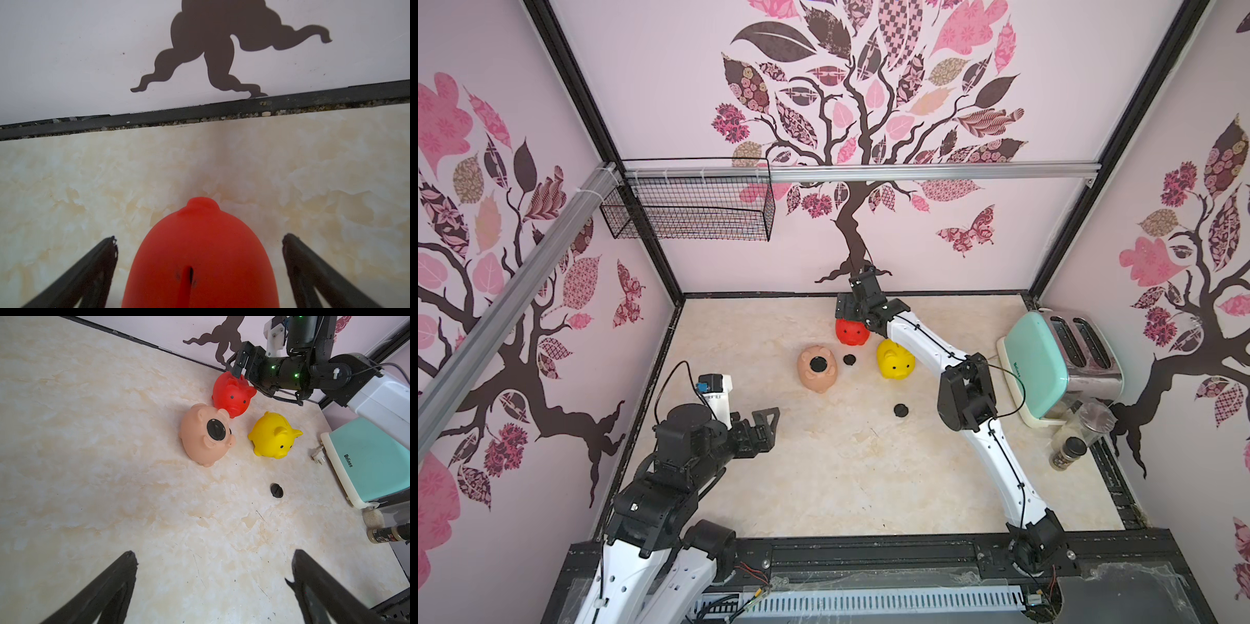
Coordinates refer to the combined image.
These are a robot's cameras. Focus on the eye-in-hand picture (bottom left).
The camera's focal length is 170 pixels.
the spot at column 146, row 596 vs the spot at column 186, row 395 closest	the spot at column 146, row 596
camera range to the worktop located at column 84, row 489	30 cm
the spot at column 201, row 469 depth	40 cm
